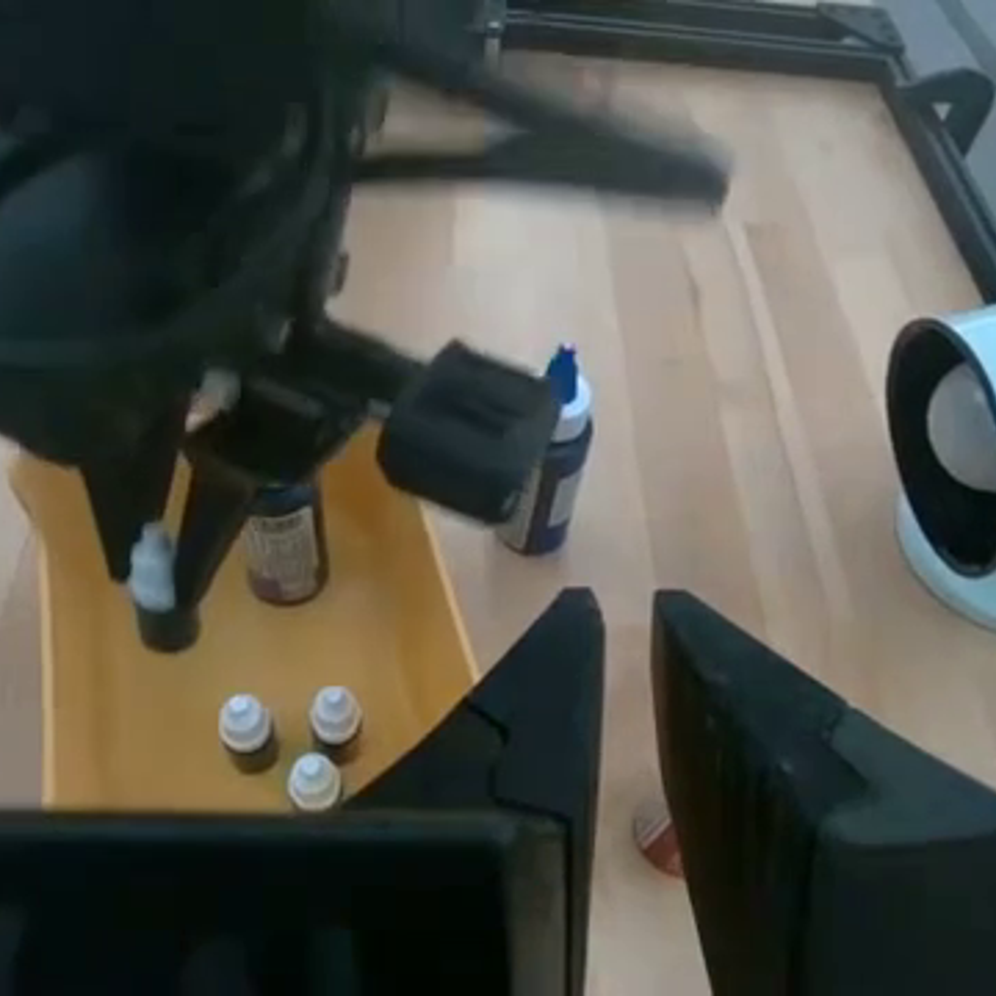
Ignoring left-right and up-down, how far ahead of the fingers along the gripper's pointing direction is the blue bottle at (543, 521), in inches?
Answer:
10.8in.
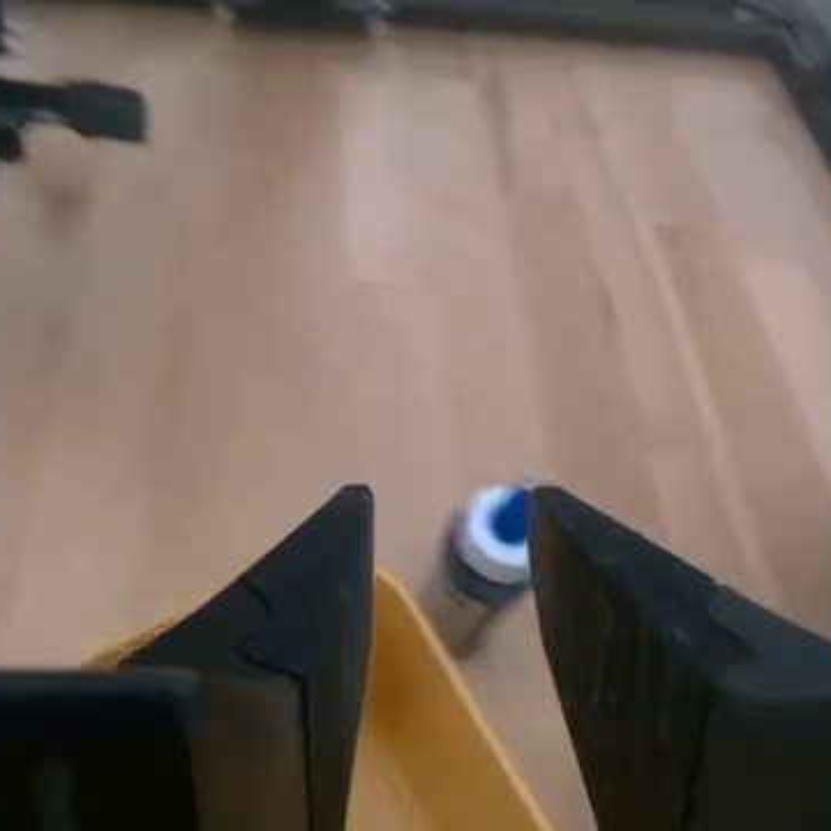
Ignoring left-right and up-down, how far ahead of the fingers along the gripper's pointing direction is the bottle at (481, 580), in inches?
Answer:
4.4in.
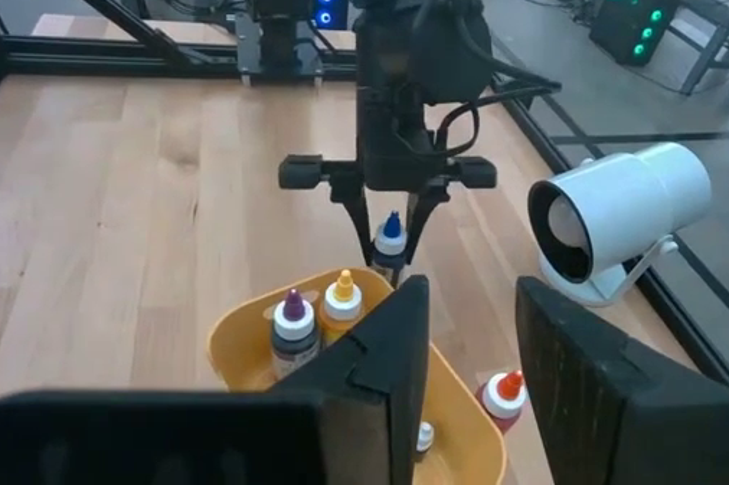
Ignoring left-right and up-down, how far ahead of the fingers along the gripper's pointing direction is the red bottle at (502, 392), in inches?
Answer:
6.5in.
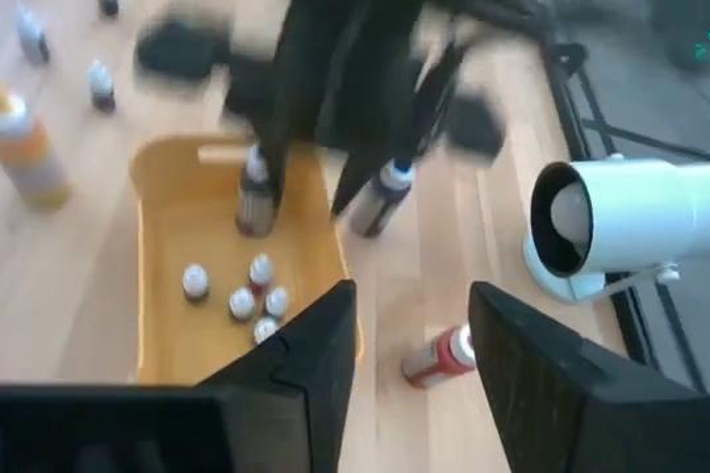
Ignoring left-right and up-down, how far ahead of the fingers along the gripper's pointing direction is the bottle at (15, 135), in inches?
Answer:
7.4in.
